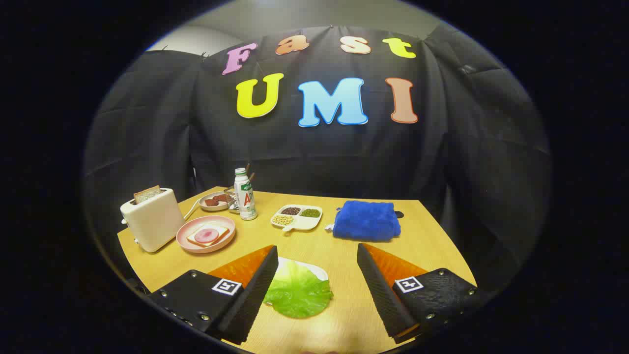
Question: Tell me how far into the scene the wooden bench at x=432, y=236 sits, measured from the camera.
Answer: 36.4 centimetres

Question: Along the viewing direction, how far away is the spot at x=381, y=264?
Answer: 9.9 centimetres

Question: In this picture, how far from the camera is the white tray at x=318, y=269?
Answer: 28.4 centimetres

Question: Of the spot at x=300, y=99 and the leafy greens at x=299, y=290, is the latter farther from the camera?
Answer: No

Question: What's the length of the vector from the leafy greens at x=299, y=290 to the wooden bench at x=432, y=236?
Answer: 39.7 centimetres

